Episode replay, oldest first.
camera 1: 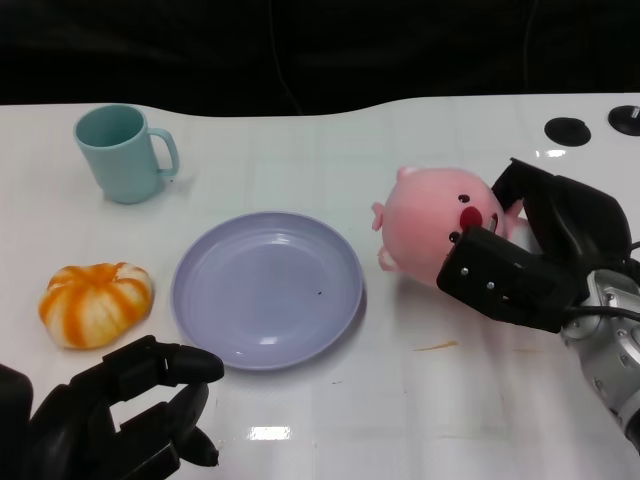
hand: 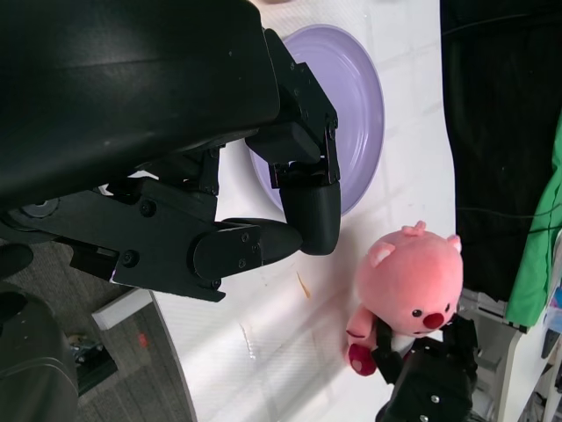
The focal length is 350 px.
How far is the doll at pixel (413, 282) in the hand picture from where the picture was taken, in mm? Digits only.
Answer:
364
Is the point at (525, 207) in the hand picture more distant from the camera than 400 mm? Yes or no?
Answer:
yes
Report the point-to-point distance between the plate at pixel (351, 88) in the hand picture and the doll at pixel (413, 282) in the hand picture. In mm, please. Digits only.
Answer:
230
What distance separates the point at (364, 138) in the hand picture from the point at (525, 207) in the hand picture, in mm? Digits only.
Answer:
660
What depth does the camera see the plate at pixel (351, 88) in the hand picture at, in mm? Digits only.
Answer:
407
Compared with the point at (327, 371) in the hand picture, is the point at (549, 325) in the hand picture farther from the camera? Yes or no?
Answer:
yes
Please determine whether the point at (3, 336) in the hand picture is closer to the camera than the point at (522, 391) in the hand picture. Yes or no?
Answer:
yes
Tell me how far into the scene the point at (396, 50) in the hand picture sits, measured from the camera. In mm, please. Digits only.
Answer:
462
